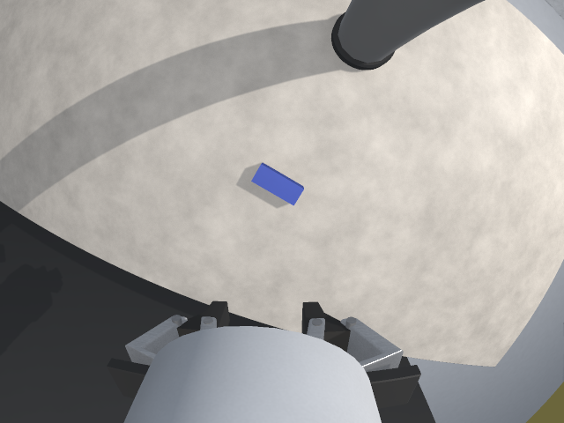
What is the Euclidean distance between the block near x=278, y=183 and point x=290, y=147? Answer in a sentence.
That's roughly 5.4 centimeters.

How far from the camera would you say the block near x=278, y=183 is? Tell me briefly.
Estimated at 37.7 centimeters.

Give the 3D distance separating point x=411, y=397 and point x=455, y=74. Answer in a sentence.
I get 89.3 centimeters.

